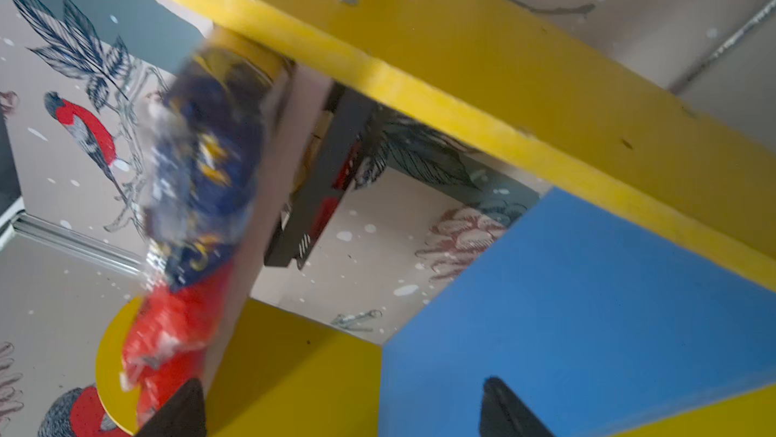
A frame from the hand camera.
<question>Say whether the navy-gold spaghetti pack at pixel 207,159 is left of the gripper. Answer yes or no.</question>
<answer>yes</answer>
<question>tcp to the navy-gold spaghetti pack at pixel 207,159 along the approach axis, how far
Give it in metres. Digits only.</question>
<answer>0.030</answer>
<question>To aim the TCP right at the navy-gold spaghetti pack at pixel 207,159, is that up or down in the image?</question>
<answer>up</answer>
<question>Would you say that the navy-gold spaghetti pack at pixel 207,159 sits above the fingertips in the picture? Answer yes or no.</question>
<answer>yes</answer>
